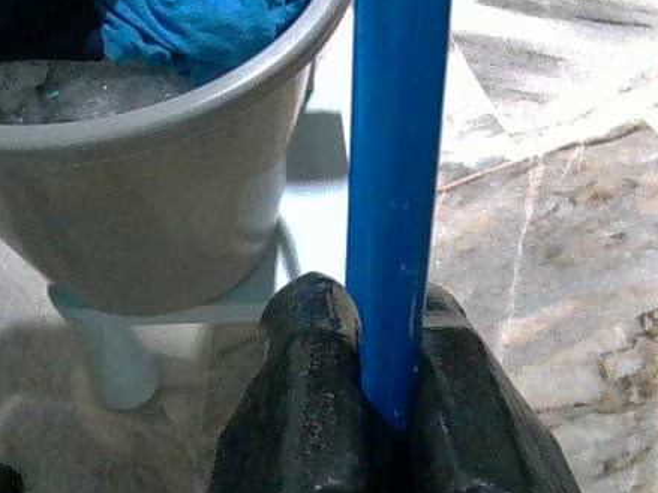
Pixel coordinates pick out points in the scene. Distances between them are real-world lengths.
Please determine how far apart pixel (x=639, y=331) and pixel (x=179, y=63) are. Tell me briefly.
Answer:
About 76.7 cm apart.
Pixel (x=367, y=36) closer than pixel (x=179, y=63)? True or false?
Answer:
true
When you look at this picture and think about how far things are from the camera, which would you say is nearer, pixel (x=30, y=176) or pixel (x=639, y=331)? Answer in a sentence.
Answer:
Pixel (x=30, y=176) is closer.
